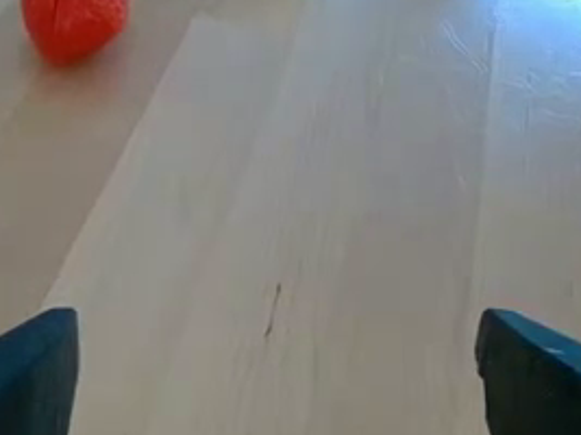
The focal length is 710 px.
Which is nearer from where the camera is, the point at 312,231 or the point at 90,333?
the point at 90,333

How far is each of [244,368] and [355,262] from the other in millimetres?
63

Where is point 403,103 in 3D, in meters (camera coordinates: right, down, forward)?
(0.050, -0.051, 0.327)

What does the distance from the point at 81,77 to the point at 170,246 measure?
0.094 meters

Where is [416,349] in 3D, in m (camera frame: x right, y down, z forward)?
(0.042, 0.045, 0.249)

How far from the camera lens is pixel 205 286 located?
245 millimetres

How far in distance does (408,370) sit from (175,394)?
79 millimetres

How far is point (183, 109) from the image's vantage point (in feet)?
0.966

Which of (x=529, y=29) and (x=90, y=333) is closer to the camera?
(x=90, y=333)

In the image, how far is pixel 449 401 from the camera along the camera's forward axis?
240mm

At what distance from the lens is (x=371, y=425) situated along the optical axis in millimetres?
228

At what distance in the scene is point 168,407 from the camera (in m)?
0.214

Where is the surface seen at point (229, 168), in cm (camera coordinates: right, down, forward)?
(-2.5, -1.9, 28.0)

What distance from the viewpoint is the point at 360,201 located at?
28.5cm

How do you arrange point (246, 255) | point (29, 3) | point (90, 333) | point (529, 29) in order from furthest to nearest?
point (529, 29) → point (29, 3) → point (246, 255) → point (90, 333)

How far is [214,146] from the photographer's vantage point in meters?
0.285

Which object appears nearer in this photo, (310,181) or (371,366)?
(371,366)

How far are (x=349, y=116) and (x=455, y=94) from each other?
0.184 feet

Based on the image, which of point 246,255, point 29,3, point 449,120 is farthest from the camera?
point 449,120

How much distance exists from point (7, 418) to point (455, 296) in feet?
0.695

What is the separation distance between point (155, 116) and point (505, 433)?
0.225m

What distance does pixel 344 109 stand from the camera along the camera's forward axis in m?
0.316

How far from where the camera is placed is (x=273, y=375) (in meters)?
0.230
